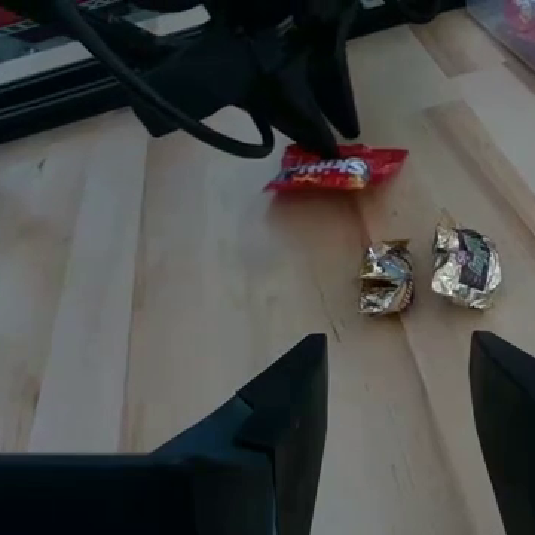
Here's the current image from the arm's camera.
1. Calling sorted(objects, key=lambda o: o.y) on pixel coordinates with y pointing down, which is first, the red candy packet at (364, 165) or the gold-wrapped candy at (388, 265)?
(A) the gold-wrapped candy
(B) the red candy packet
B
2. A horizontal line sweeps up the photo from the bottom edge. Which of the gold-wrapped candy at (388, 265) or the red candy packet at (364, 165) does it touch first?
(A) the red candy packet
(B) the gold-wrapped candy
B
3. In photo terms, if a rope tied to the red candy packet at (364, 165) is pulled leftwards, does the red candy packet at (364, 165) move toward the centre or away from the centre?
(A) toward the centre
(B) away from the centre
A
